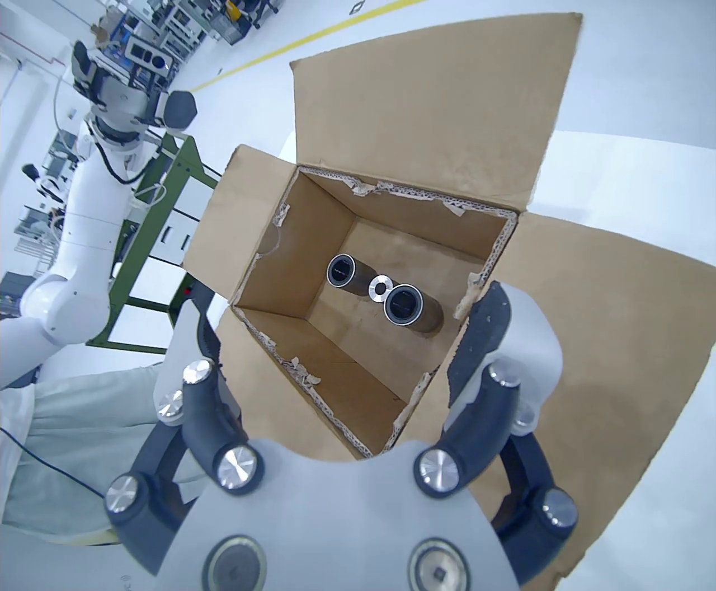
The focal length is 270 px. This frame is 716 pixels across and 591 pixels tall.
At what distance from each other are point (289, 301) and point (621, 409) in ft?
1.380

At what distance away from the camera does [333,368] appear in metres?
0.354

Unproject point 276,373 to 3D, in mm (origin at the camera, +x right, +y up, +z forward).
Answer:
(-79, -100, 298)

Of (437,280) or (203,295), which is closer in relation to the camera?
(437,280)

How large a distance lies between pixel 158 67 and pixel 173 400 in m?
0.515

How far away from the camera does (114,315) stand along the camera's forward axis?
0.765 metres

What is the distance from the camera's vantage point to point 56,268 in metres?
0.405

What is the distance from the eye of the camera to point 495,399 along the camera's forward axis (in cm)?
6.8

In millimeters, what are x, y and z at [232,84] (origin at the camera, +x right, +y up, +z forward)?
(-1328, 2350, 3012)

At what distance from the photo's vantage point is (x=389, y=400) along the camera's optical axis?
1.110 ft

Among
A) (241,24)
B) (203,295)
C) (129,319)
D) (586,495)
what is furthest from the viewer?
(241,24)

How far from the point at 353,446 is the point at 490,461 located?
199 mm

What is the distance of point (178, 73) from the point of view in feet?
14.455

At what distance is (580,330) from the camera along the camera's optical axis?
0.149 metres

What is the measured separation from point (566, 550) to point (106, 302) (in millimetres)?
638

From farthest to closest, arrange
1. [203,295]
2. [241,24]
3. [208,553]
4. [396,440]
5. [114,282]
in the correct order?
[241,24]
[203,295]
[114,282]
[396,440]
[208,553]

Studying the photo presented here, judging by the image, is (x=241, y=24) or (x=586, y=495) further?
(x=241, y=24)

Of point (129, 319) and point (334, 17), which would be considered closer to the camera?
point (334, 17)

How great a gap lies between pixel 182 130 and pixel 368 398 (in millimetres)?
439

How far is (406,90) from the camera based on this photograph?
0.731 feet

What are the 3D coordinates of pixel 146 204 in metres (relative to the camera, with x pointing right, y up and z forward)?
(-0.597, 0.238, 0.778)

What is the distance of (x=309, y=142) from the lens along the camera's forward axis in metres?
0.343

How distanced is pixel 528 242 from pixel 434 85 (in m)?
0.144
